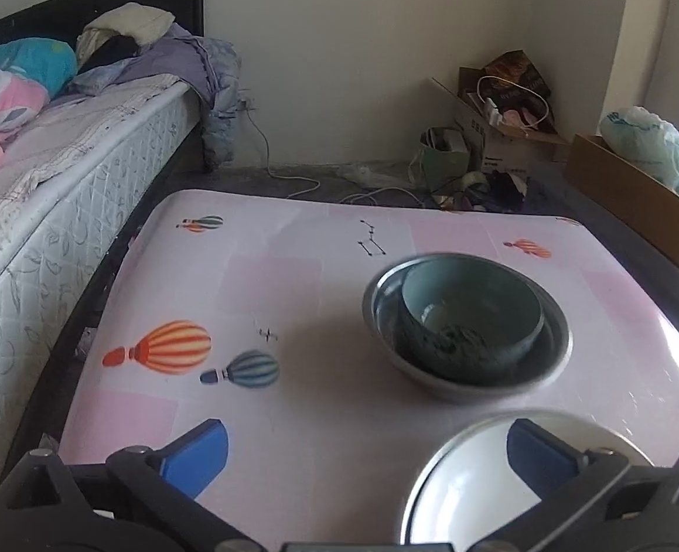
Seen from the camera, the surface at (293, 297) lies at a depth of 41.5 centimeters.
Looking through the camera, the surface at (563, 35) is about 126.2 centimeters away.
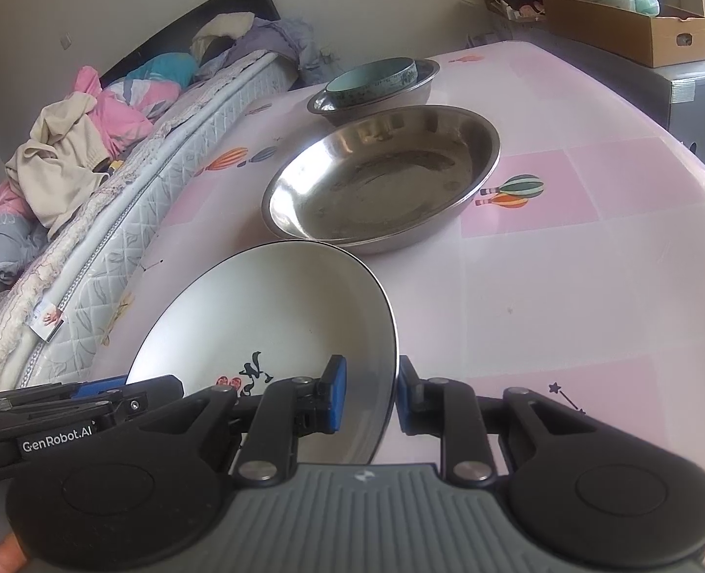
Seen from the camera, the surface at (329, 58) lies at a depth of 168.7 centimeters.
Looking through the camera, the surface at (533, 439) is about 6.1 centimeters away.
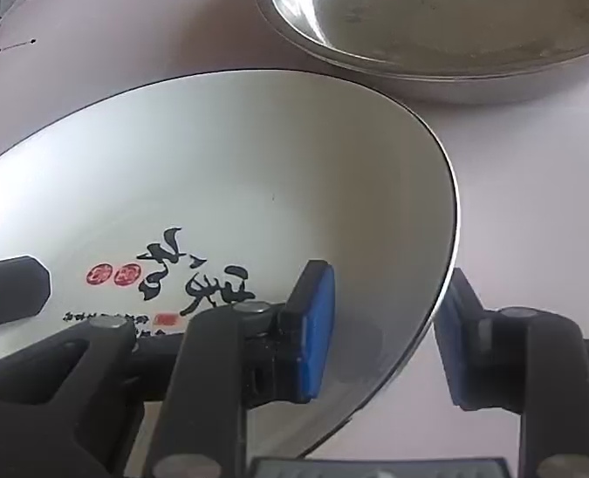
Seen from the camera, the surface at (321, 194) lies at a depth of 19.2 centimeters.
Looking through the camera, the surface at (305, 86) is about 20.0 centimeters away.
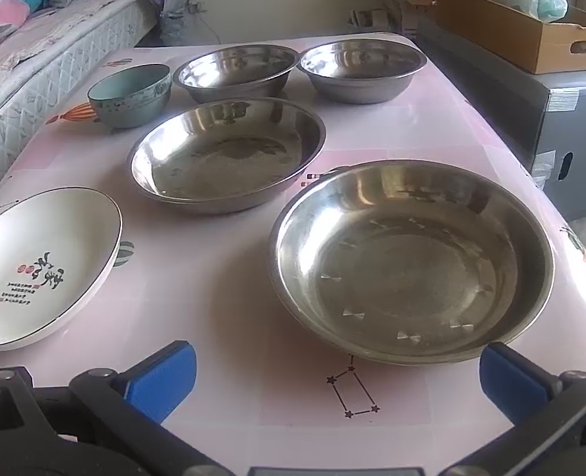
Seen from the camera, the surface at (75, 283) lies at a depth of 34.0 centimeters.
Looking through the camera, the surface at (84, 74) is about 118.2 centimeters away.
